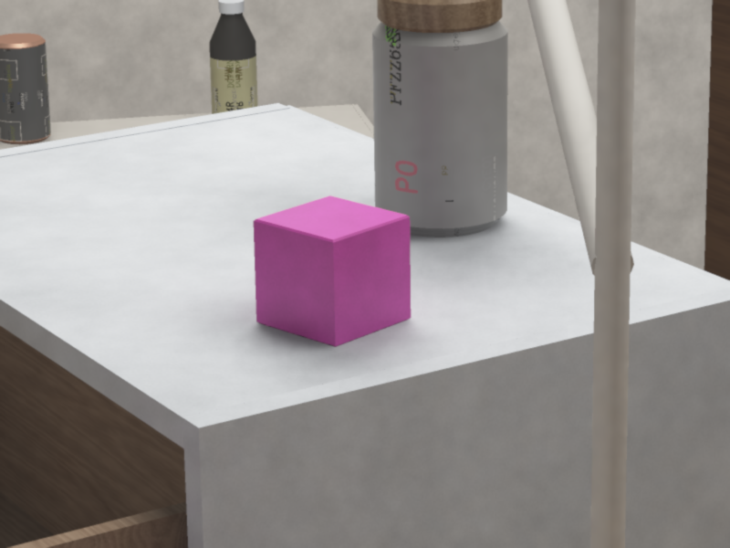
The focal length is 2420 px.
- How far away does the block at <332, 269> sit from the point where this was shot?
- 95.0cm
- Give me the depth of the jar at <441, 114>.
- 107.3cm
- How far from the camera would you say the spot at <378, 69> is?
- 108.5cm
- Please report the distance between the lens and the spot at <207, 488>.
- 89.0cm
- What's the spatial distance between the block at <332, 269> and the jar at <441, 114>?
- 14.8cm
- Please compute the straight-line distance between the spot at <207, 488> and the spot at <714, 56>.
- 71.7cm
